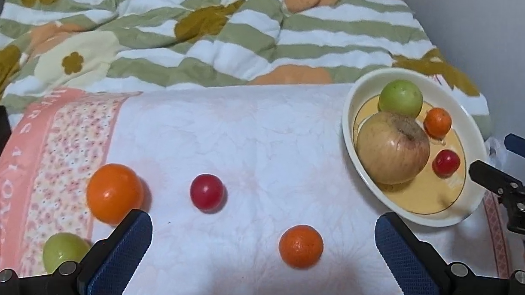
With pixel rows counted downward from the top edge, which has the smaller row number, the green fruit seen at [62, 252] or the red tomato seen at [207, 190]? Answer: the red tomato
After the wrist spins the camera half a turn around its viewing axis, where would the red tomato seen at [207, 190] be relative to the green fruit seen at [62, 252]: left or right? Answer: left
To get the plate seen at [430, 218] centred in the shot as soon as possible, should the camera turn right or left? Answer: right
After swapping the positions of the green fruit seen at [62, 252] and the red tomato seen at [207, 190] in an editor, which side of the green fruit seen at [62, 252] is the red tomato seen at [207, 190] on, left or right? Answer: left
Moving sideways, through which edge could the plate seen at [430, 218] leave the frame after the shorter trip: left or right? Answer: right
